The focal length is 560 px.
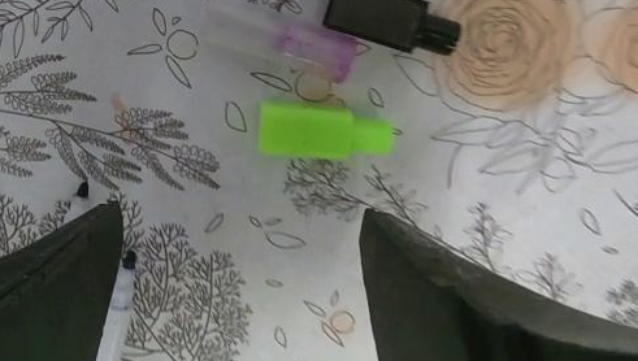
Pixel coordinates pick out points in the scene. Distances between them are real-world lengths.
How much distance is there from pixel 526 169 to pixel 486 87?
27 millimetres

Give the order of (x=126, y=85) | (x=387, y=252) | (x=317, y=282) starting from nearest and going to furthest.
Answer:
(x=387, y=252), (x=126, y=85), (x=317, y=282)

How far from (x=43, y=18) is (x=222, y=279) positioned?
0.292 ft

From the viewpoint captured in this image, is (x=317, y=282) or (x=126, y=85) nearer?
(x=126, y=85)

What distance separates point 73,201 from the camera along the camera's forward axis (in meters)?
0.153

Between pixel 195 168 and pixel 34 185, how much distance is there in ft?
0.154

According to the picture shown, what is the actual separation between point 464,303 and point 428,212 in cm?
7.8

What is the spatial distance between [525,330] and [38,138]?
0.131 metres

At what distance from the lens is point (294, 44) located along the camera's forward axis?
5.42 inches

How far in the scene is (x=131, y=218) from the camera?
157mm

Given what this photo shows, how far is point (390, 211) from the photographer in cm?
16.4

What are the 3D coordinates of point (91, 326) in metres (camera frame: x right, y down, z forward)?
(-0.052, 0.033, 0.123)

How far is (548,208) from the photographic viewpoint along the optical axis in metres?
0.168

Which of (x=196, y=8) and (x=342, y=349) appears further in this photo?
(x=342, y=349)

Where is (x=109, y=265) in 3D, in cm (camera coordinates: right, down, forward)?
(-5.4, 2.2, 14.0)

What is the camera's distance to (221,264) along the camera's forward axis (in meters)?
0.164

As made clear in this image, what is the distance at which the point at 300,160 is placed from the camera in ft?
0.514

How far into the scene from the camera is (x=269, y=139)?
14.2cm

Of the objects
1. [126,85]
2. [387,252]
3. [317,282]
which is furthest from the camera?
[317,282]

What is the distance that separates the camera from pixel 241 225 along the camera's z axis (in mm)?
161

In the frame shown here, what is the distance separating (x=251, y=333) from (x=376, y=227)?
62 millimetres

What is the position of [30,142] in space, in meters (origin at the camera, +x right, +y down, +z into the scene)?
(-0.081, -0.011, 0.148)

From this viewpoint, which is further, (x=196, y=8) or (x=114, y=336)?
(x=114, y=336)
